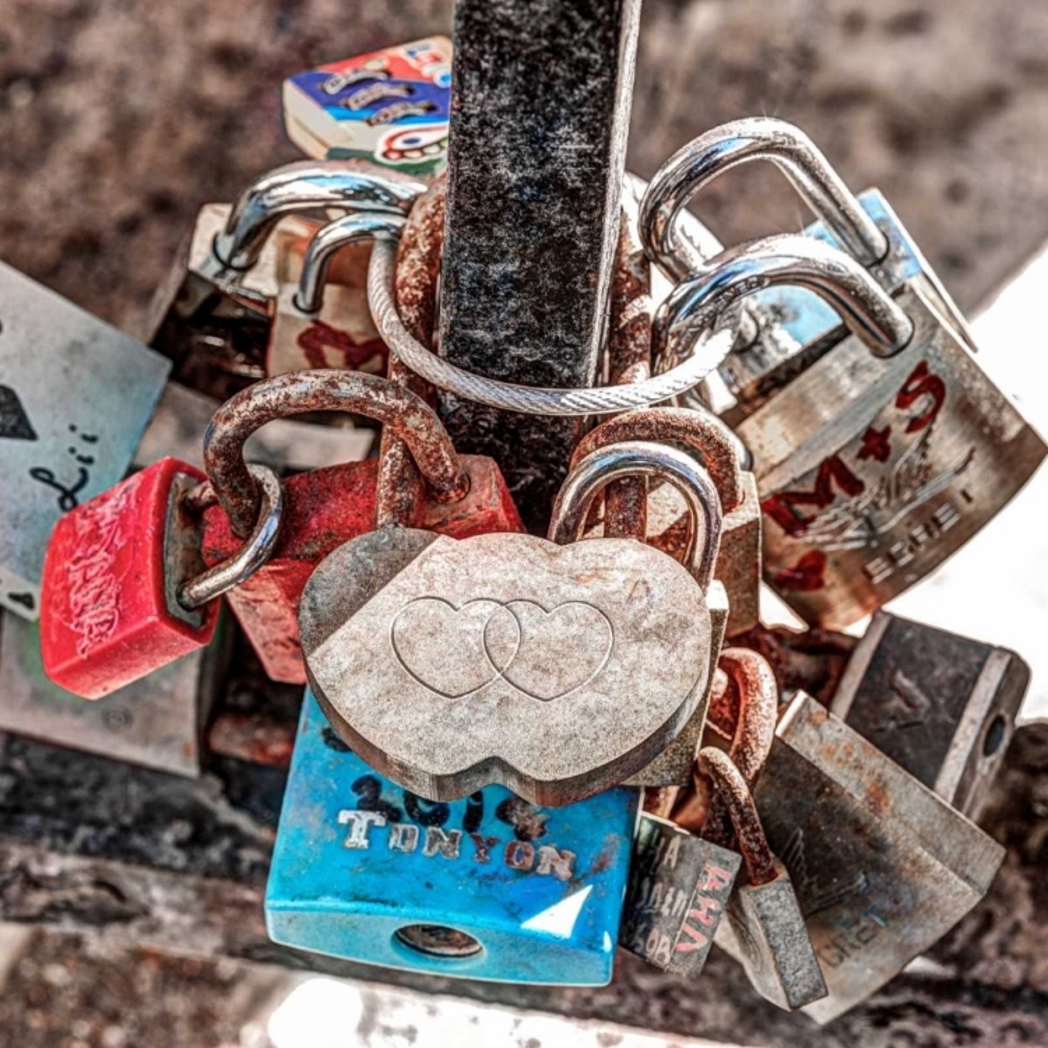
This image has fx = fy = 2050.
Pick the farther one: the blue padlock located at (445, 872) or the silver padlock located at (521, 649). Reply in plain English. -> the blue padlock
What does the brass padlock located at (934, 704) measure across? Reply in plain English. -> Best guess: 3.3 cm.
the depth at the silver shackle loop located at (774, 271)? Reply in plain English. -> About 31.6 cm from the camera.
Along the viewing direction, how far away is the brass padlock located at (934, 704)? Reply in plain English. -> It's roughly 36.5 cm from the lens.
